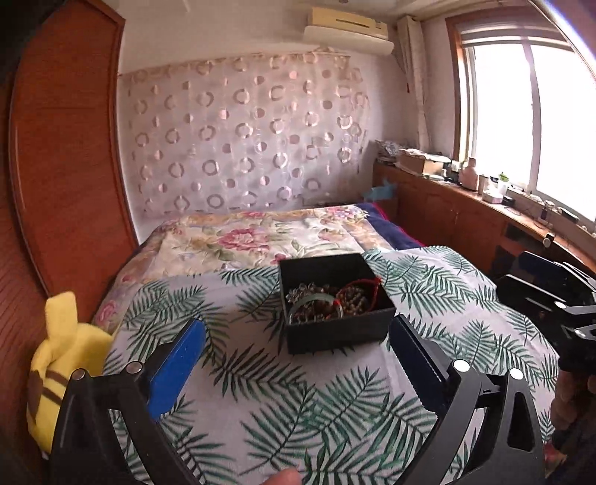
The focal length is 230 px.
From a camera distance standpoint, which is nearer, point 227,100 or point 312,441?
point 312,441

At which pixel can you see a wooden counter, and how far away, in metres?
(484, 209), 1.008 metres

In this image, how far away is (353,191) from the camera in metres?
2.224

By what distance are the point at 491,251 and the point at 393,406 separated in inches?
52.85

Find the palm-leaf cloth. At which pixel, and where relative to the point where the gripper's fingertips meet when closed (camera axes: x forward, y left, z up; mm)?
[298, 403], offset (69, -1, -118)

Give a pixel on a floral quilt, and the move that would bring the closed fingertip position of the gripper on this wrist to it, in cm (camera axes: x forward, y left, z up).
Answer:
[261,239], offset (103.3, 18.5, 11.0)

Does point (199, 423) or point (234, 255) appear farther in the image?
point (234, 255)

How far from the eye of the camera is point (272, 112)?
1730 millimetres

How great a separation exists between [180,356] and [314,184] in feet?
7.162

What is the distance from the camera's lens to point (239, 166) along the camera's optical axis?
1.911m

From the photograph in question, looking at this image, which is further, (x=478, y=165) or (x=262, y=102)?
(x=262, y=102)

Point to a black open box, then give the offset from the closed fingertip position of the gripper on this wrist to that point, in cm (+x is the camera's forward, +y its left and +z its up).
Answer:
(337, 328), offset (10.8, -4.4, -4.7)

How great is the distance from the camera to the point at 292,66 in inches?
60.69

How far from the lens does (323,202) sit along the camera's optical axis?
2.225m

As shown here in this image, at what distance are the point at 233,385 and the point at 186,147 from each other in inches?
80.98

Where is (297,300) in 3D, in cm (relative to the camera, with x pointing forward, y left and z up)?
(32.8, 0.0, -6.7)

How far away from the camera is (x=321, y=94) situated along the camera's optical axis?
1713mm

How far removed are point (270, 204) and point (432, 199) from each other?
1.441m

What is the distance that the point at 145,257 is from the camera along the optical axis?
0.909 meters

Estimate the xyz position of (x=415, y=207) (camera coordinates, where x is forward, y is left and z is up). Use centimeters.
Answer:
(165.2, -95.6, 37.1)

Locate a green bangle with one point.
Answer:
[317, 297]

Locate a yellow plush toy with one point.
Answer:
(63, 358)

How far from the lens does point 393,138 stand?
2040 mm
